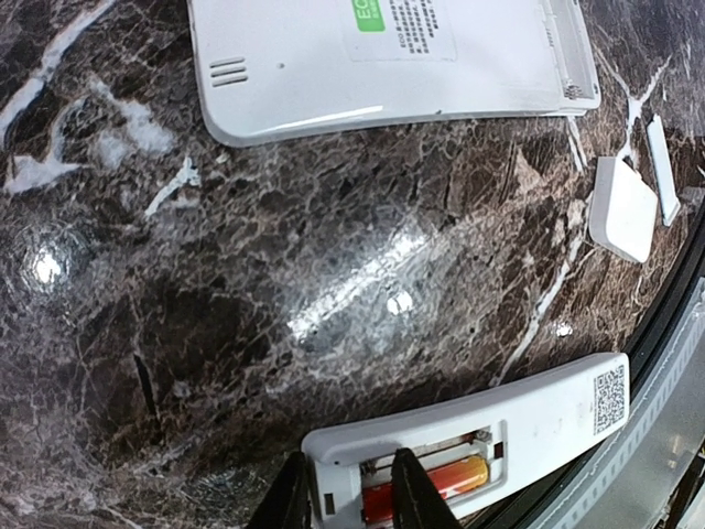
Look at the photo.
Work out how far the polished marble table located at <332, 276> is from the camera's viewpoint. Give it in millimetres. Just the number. 97
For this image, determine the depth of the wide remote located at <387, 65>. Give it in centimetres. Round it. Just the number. 7
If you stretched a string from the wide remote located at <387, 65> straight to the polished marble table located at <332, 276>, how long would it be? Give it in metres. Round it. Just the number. 0.05
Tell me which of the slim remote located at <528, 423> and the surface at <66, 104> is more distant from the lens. slim remote located at <528, 423>
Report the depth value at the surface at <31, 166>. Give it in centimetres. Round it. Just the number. 6
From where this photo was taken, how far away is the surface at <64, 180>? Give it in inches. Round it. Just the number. 3
